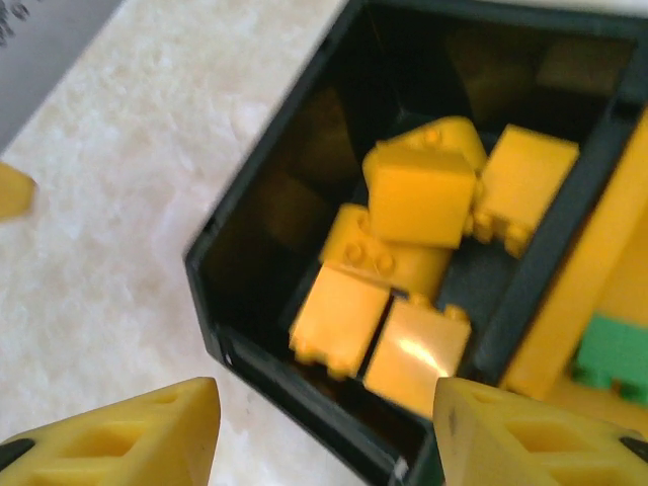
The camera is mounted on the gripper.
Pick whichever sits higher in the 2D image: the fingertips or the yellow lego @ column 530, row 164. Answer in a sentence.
The yellow lego @ column 530, row 164 is higher in the 2D image.
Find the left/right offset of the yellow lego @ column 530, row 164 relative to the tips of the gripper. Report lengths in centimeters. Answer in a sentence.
I need to move sideways to line up with the yellow lego @ column 530, row 164, and the move is 8.5 centimeters right.
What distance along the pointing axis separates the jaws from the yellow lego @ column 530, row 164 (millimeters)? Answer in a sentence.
The remaining forward travel before the fingers are even with the yellow lego @ column 530, row 164 is 93 millimeters.
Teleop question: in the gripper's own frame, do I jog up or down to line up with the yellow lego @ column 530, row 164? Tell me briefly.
It's up in the gripper's frame.
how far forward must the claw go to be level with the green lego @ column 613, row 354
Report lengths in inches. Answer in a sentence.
The approach-axis offset between the TCP and the green lego @ column 613, row 354 is 1.4 inches.
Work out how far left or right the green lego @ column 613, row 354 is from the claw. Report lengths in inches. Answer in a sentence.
The lateral move that lines the hand up with the green lego @ column 613, row 354 is 3.8 inches right.
